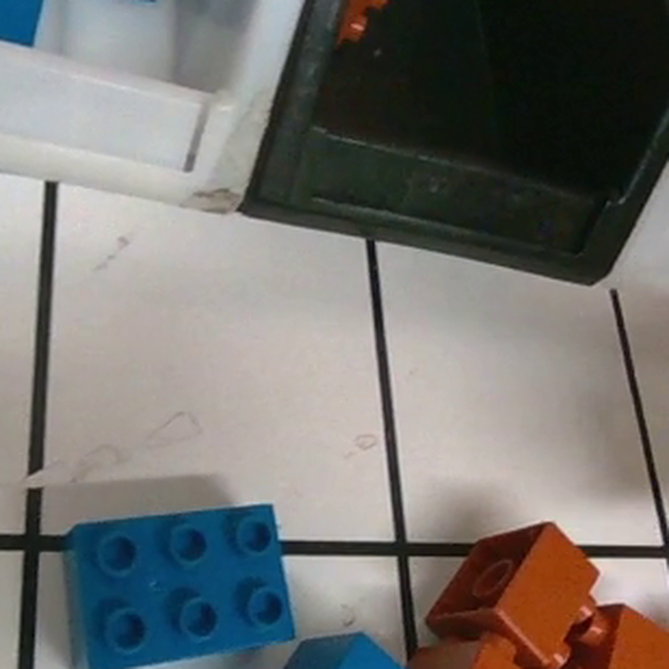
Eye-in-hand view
Query: Turn this picture through a full turn: is the blue lego seen at <187, 585> then on the left or right of it?
Result: Left
Query: After a vertical flip (top swapped with bottom), which half of the image would the part of the black container seen at <503, 115> be in, left or right?
Result: Right
